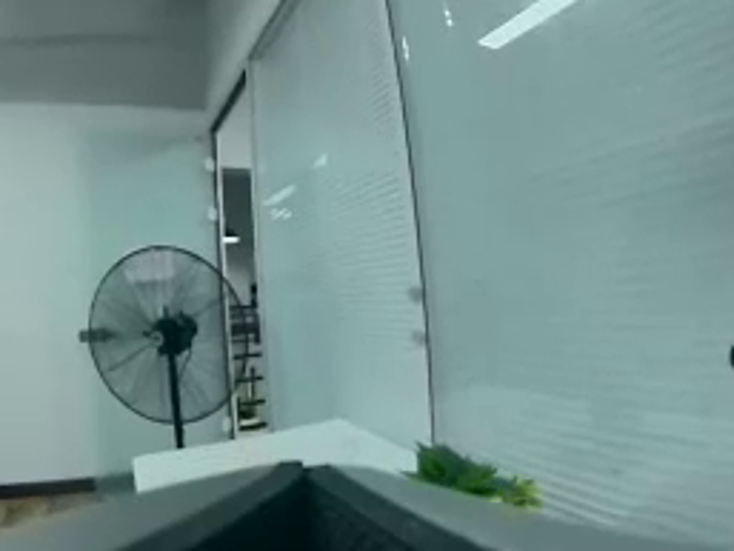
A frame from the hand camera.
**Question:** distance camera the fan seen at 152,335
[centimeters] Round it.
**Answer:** 172

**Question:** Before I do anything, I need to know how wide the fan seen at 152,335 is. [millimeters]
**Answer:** 755

